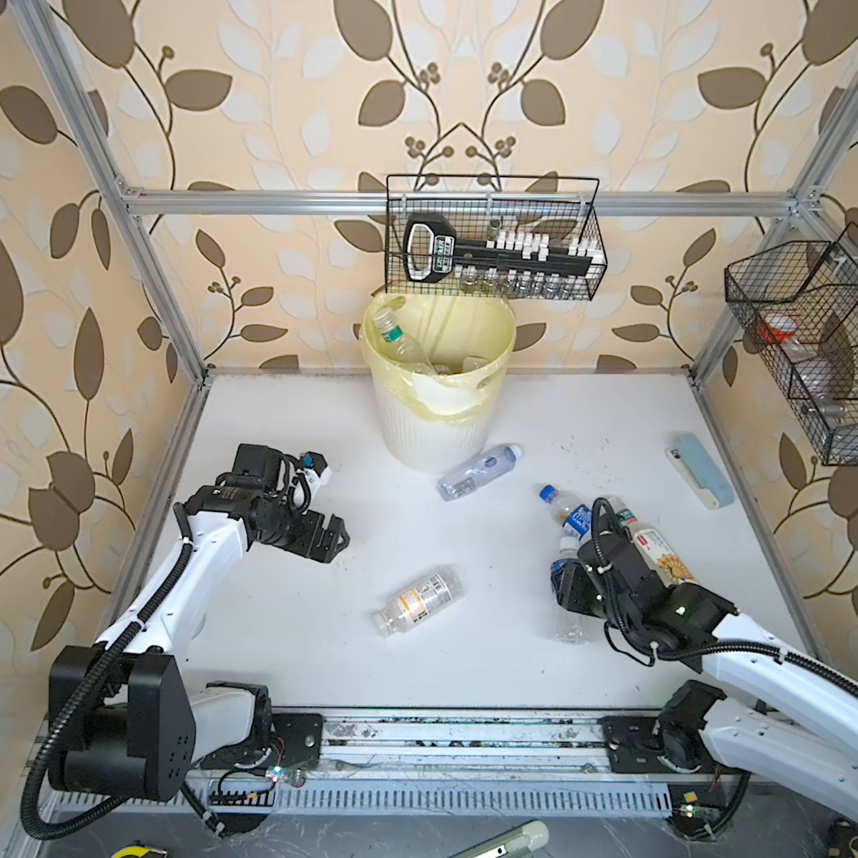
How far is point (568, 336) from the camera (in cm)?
118.4
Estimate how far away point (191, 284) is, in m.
1.093
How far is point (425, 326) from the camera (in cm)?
104.4
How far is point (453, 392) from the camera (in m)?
0.826
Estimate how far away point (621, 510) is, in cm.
94.1
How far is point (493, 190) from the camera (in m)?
0.926
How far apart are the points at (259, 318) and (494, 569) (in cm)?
71.1
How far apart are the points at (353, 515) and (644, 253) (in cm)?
77.2
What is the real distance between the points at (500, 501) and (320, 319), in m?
0.548
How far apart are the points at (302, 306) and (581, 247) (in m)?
0.582
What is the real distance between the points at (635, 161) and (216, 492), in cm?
84.3
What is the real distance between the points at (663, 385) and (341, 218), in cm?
79.5
